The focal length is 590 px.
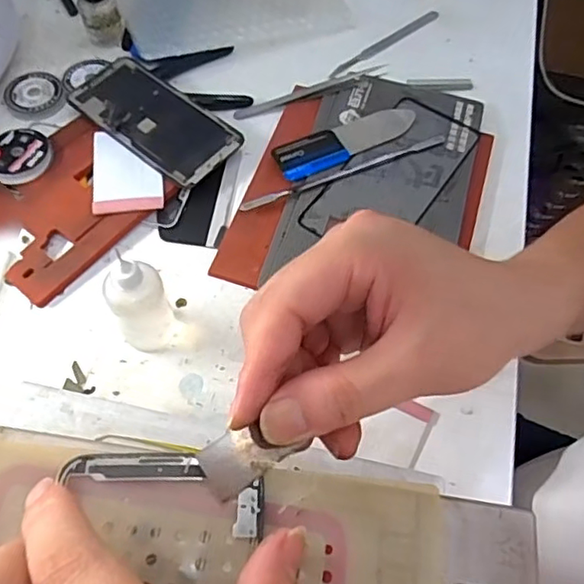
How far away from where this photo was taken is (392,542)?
0.635 feet

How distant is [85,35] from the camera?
521 mm

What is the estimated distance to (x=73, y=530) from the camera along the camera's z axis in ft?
0.505

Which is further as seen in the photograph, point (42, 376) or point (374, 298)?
point (42, 376)

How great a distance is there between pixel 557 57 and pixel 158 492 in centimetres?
80.7

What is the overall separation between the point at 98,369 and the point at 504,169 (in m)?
0.334

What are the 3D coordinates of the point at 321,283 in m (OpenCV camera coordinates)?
(0.010, -0.003, 0.203)

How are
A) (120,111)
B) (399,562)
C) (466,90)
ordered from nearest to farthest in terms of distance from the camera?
(399,562), (120,111), (466,90)

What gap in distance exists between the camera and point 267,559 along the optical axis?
17.3 centimetres

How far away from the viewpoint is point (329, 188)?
1.433ft

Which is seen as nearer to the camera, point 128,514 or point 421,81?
point 128,514

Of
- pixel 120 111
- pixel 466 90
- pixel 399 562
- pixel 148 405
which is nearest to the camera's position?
pixel 399 562

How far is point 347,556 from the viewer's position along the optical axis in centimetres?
19.1

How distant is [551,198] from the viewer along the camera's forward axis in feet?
3.438

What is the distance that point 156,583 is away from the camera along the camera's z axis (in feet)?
0.604

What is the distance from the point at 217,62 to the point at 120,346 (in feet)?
0.847

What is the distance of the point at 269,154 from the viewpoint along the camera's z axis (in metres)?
0.454

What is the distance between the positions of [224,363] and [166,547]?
0.642 feet

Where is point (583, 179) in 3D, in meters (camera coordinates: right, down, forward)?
(0.492, -0.189, 0.992)

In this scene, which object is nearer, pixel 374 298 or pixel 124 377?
pixel 374 298

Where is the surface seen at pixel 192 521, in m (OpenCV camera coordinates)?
(-0.033, 0.076, 0.193)

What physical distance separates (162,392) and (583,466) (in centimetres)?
25.5

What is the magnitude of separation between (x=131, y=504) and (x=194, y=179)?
284 mm
